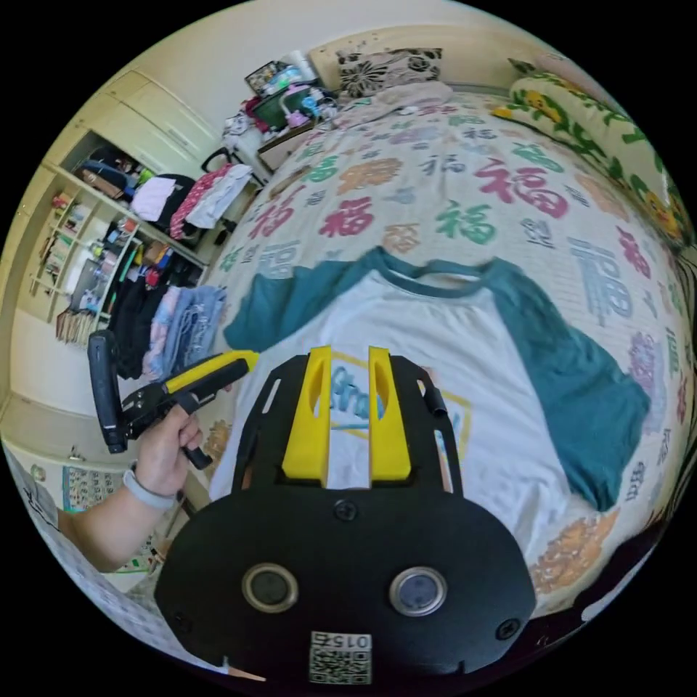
camera-to-spot at pixel (x=386, y=172) distance: 38.8 cm
depth at the spot at pixel (x=439, y=306): 25.6 cm
nearer to lens (the spot at pixel (x=348, y=455) / the spot at pixel (x=461, y=422)): The spot at pixel (x=461, y=422)
distance from camera to the spot at pixel (x=268, y=269): 43.9 cm
